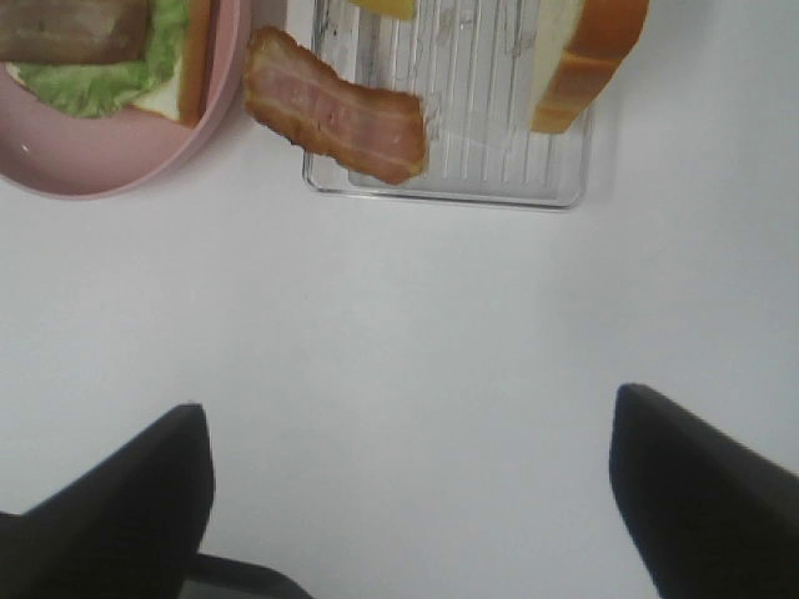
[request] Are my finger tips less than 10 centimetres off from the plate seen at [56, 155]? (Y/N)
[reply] N.
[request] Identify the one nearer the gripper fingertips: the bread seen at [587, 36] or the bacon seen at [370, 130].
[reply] The bread is the nearer one.
